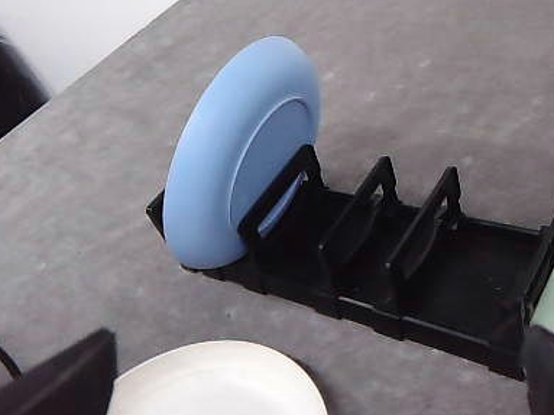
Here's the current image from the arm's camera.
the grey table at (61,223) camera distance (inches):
29.1
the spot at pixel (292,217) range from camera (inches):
22.8
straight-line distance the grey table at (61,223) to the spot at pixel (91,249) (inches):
2.9
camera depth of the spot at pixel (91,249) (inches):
27.1
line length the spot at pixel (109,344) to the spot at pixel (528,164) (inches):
20.0
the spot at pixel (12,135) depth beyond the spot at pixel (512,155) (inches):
14.7
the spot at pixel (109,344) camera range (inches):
4.8
